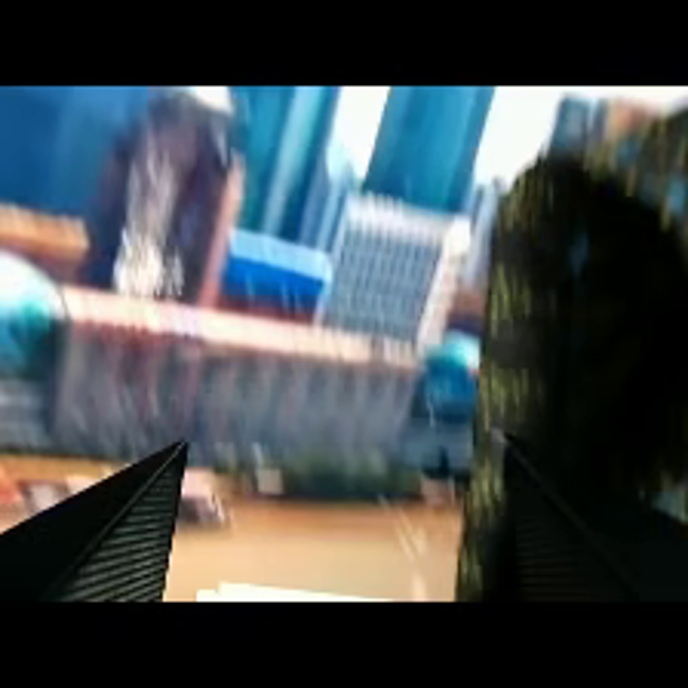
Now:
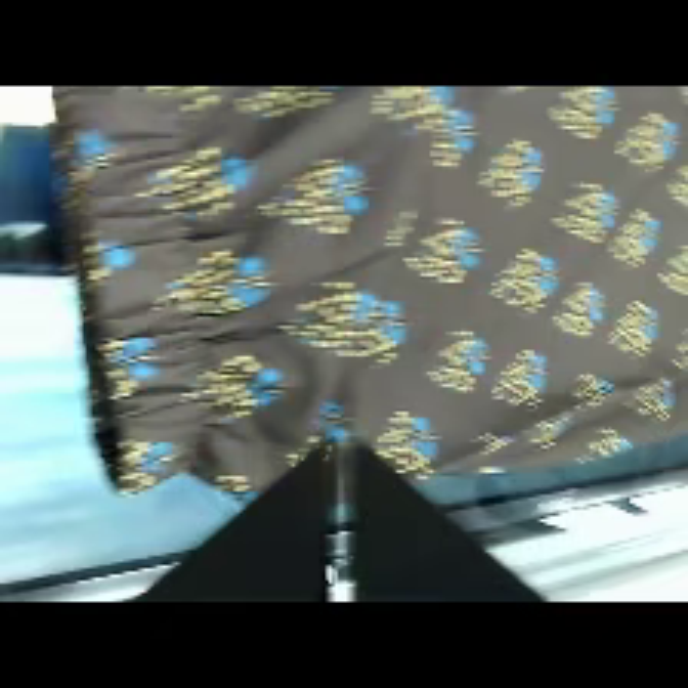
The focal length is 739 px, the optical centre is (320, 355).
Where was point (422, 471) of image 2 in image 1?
out of view
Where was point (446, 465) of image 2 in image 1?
out of view
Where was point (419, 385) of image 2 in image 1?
out of view
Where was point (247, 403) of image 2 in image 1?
out of view
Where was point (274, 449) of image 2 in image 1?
out of view
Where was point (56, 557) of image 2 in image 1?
out of view
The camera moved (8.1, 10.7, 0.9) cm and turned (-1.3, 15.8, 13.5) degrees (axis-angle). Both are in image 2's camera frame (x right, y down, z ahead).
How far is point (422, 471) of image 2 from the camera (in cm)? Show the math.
Same point in image 1: out of view, so can't triangulate
Depth by eye ~ 35.4 cm
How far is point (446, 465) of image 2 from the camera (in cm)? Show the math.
Same point in image 1: out of view, so can't triangulate
Depth by eye ~ 36.1 cm
